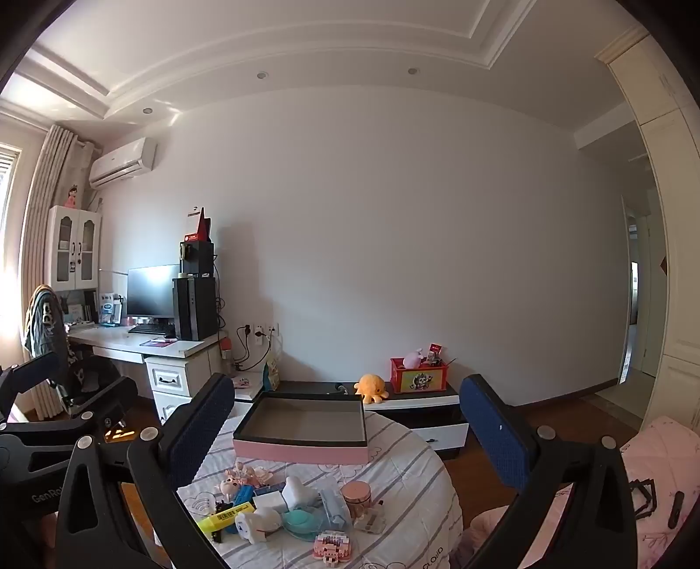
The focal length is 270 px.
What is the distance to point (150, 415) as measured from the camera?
1610 mm

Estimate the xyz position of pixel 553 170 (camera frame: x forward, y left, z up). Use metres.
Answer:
(1.635, -1.841, 1.146)

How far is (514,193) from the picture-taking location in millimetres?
1672

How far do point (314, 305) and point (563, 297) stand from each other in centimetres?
202.0

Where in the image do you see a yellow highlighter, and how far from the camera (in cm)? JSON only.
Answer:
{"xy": [223, 517], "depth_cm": 27.2}

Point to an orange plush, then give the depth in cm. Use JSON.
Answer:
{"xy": [370, 388], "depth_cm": 143.7}

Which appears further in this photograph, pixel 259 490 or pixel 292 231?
pixel 292 231

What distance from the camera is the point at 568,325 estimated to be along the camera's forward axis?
1.717 metres

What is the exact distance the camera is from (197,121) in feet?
5.378

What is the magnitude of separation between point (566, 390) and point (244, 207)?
10.186 ft

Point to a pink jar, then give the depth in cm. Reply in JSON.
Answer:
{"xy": [356, 495], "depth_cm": 33.7}

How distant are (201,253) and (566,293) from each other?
274.9 cm

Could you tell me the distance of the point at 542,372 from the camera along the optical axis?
5.716 ft

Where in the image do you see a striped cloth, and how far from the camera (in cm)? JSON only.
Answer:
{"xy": [411, 473], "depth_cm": 43.5}

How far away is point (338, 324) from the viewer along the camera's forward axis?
5.639 ft

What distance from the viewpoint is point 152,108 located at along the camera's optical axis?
55.11 inches

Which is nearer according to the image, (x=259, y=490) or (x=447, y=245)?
(x=259, y=490)

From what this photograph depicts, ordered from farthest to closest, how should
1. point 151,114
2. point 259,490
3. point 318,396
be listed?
point 151,114, point 318,396, point 259,490

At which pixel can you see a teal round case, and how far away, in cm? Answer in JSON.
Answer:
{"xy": [302, 521], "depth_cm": 29.3}

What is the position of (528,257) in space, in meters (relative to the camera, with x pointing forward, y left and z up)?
(1.698, -1.398, 0.324)

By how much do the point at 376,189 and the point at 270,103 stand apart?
112.5cm

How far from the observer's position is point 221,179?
65.83 inches

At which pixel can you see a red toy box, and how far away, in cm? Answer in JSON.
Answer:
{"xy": [418, 377], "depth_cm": 152.0}
